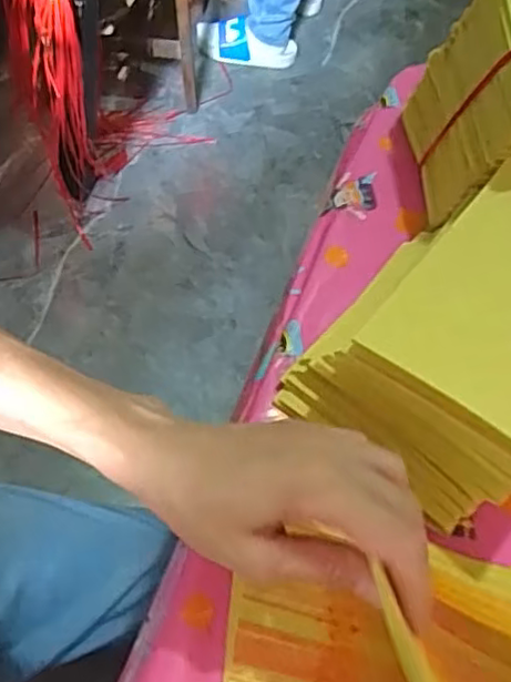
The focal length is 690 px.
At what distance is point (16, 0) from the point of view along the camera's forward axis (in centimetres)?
104.0

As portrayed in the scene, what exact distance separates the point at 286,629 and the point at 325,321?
0.19 metres

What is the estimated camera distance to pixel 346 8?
169.4cm

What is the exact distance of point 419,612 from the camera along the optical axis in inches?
12.18

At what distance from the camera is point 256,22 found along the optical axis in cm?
151.1

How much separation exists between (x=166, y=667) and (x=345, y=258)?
283 mm

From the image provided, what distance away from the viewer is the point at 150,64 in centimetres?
150.9

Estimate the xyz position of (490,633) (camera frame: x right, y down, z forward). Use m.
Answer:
(0.111, 0.142, 0.406)

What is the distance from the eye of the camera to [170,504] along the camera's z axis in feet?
1.07

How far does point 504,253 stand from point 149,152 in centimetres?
113.5

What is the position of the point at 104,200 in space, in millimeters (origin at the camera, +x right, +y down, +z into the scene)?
(-312, -292, 1360)

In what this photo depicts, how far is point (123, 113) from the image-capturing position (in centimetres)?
147.7

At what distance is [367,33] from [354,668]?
1.58 m

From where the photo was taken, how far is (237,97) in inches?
61.22

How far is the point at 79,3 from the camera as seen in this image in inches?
36.77

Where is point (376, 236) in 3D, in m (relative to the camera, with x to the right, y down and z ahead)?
(0.082, -0.080, 0.523)

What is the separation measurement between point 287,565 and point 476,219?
9.05 inches
